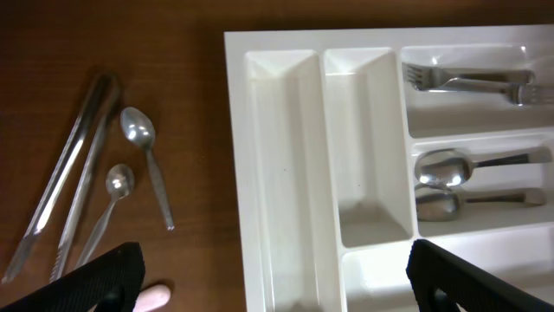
The depth of point <299, 128> is 32.8 centimetres.
The distance between the lens and point <525, 286> is 34.4 centimetres.
Seen from the camera, point <216, 54> lies at a depth of 32.1 centimetres.
The depth of point <100, 113> is 30.1 centimetres.
The distance from point <216, 54> to point <243, 100> is 8.7 centimetres.
The straight-line distance between point <299, 128> and point <525, 286> is 34.0 centimetres.
The scene depth at point <375, 42> is 28.9 centimetres.
The picture puts point <436, 48> at a depth of 30.0 centimetres.
